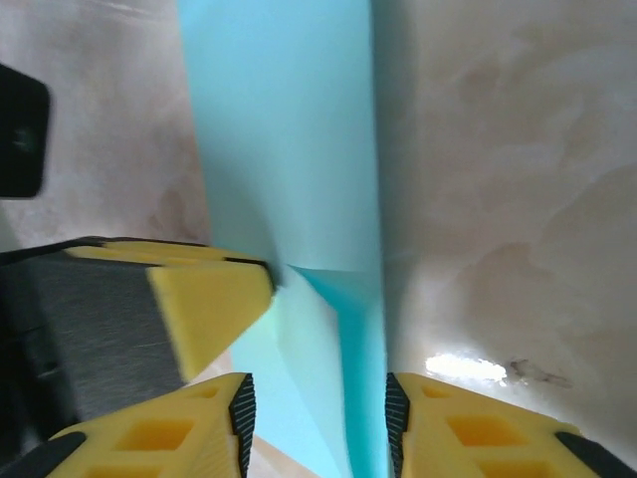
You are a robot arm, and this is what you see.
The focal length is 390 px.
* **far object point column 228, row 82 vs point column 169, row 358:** point column 228, row 82
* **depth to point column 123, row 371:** 111mm
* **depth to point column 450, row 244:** 98mm
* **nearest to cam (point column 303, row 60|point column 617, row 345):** point column 617, row 345
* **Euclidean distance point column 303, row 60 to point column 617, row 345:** 105mm
